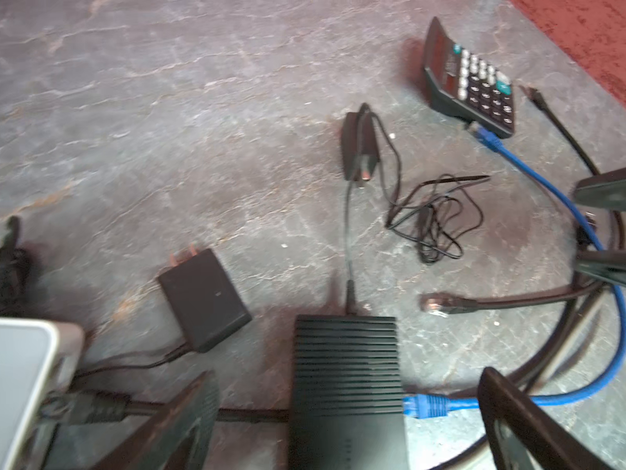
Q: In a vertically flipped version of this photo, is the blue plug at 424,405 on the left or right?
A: Right.
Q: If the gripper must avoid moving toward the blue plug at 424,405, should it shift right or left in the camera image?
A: Left.
